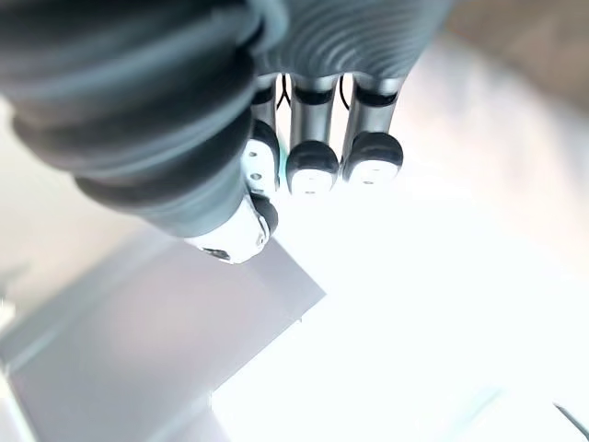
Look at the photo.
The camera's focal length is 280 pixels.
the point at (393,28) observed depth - 2.4 inches
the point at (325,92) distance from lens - 4.2 inches
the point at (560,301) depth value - 7.5 inches
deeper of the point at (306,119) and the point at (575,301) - the point at (575,301)
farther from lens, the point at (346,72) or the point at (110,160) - the point at (346,72)
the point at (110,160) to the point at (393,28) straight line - 2.6 inches
